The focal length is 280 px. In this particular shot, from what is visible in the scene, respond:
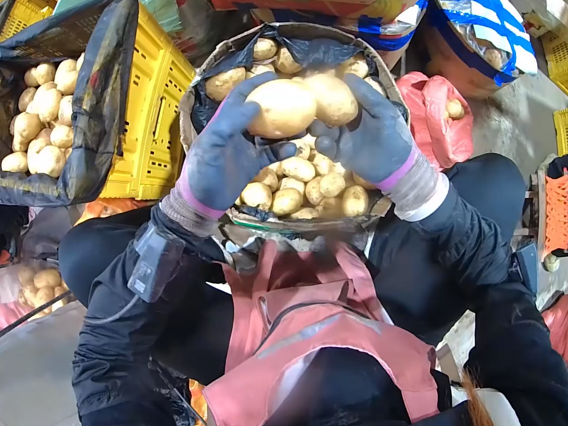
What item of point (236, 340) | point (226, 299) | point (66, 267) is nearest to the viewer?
point (66, 267)

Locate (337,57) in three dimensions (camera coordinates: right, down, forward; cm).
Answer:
(11.6, -32.7, 50.6)

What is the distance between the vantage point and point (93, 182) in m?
0.372

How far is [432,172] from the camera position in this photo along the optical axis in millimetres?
272

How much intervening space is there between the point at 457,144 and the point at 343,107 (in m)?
0.590

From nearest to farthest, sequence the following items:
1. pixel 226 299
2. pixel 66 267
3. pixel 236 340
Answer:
pixel 66 267, pixel 236 340, pixel 226 299

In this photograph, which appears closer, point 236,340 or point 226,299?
point 236,340

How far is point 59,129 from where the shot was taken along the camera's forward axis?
46.4cm

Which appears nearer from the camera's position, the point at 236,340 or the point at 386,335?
the point at 386,335

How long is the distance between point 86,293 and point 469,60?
3.066 ft

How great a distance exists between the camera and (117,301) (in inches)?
9.59

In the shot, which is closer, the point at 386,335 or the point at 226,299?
the point at 386,335

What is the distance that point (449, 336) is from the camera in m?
0.860

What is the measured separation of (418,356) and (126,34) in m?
0.660

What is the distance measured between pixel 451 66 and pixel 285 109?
2.260 ft

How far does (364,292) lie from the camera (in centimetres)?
47.1

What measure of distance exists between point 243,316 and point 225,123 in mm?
332

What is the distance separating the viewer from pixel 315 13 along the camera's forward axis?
1.545 ft

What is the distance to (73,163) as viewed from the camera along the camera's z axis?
335 millimetres

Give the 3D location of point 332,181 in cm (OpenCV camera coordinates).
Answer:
(10.2, -6.7, 57.6)

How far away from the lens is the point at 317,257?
2.487 feet

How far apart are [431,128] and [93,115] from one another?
690 millimetres

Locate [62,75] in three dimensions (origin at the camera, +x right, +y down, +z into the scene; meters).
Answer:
(-0.556, -0.364, 0.464)
